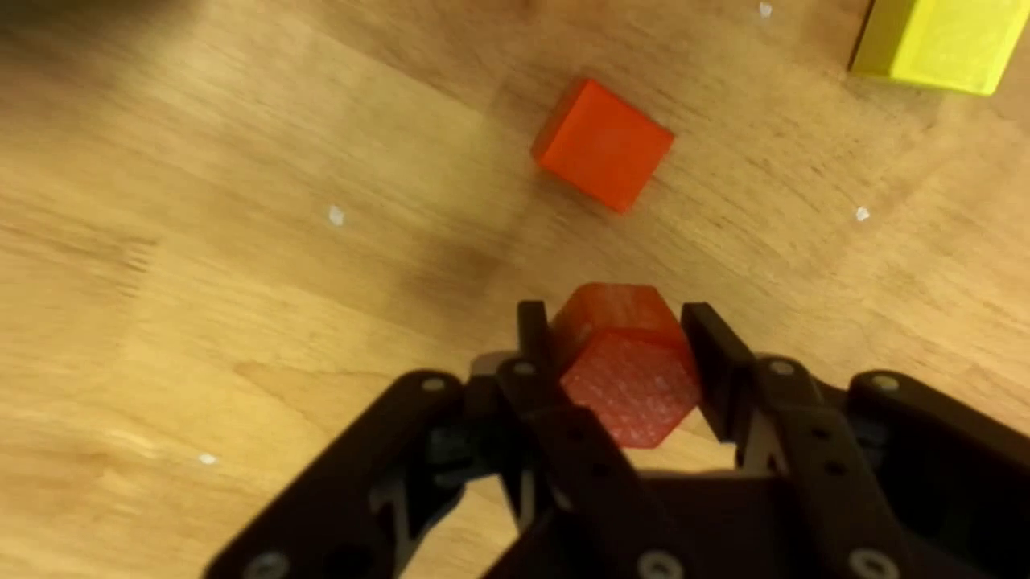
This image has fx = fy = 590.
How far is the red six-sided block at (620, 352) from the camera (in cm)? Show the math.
Real size ≈ 4.2 cm
Edges: (567, 300), (687, 416)
Size in pixels = √((687 − 567)² + (416 − 300)²) = 167 px
Distance from the camera = focal length × real size ÷ size in pixels = 590 × 4.2 ÷ 167 = 14.8 cm
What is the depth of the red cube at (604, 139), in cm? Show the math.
Real size ≈ 2.8 cm
Edges: (573, 187), (629, 103)
Size in pixels = √((629 − 573)² + (187 − 103)²) = 101 px
Distance from the camera = focal length × real size ÷ size in pixels = 590 × 2.8 ÷ 101 = 16.4 cm
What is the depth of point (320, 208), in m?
0.185
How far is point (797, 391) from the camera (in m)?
0.119
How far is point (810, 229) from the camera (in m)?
0.210
